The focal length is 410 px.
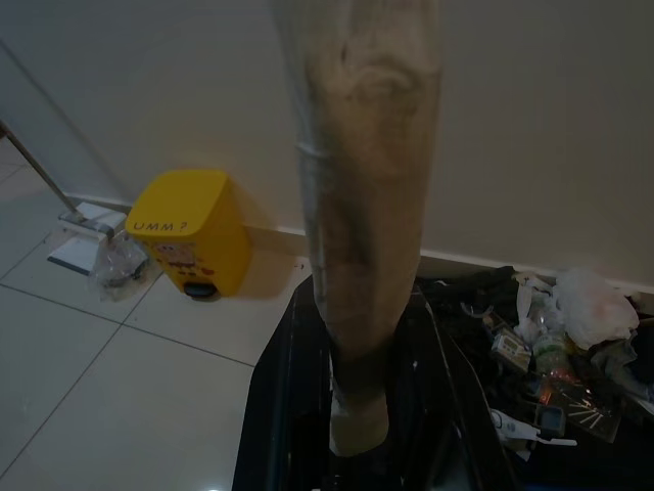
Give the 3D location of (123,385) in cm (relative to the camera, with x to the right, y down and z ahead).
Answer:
(-47.4, 31.5, 93.6)

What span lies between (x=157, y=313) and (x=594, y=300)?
973mm

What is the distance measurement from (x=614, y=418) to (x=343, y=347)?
0.807 meters

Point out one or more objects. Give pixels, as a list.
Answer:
- taped stick (362, 234)

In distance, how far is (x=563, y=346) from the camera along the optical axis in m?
0.721

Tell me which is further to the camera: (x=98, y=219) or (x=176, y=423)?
(x=98, y=219)

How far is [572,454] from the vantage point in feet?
2.139

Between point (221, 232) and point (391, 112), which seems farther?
point (221, 232)

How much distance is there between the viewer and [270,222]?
1039 millimetres

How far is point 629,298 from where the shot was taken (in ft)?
2.434

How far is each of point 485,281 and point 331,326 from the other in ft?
2.732

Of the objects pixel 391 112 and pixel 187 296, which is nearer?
pixel 391 112

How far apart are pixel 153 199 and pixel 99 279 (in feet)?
1.130

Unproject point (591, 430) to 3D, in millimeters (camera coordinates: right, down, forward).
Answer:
(437, 302, 673)

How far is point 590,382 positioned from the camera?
27.68 inches

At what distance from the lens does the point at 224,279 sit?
995 mm

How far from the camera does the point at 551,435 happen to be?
66.5 centimetres

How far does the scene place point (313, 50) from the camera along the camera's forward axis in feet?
0.220
